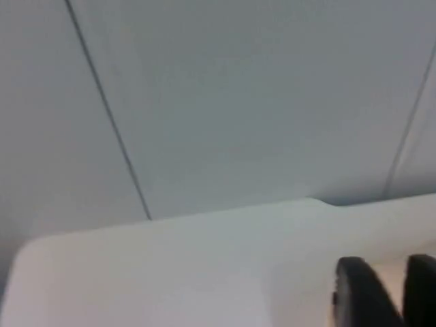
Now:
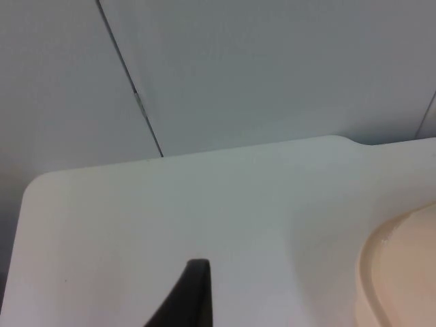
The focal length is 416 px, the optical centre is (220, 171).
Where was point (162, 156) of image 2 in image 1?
[150, 219]
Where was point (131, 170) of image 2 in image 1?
[120, 233]
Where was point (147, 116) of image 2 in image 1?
[137, 183]
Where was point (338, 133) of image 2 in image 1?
[311, 196]
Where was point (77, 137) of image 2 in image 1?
[71, 203]
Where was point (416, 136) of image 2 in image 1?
[381, 199]
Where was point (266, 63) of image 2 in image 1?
[242, 136]
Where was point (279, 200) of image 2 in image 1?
[258, 259]
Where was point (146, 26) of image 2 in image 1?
[139, 107]
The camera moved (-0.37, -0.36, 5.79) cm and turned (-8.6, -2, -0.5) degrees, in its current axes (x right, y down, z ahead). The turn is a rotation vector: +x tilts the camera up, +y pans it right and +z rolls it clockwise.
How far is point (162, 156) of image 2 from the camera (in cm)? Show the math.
Same point in image 1: (150, 219)
Lens distortion: small
Corrected for the turn = (150, 219) rotated by (8.6, 2, 0.5) degrees = (165, 156)
Disparity in x = 165 - 162 = 3 px, too small to triangulate
Estimated depth ≈ 65.0 cm
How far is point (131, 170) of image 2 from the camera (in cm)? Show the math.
Same point in image 1: (120, 233)
Lens distortion: small
Corrected for the turn = (120, 233) rotated by (8.6, 2, 0.5) degrees = (136, 169)
Disparity in x = 136 - 131 = 5 px, too small to triangulate
Estimated depth ≈ 64.4 cm
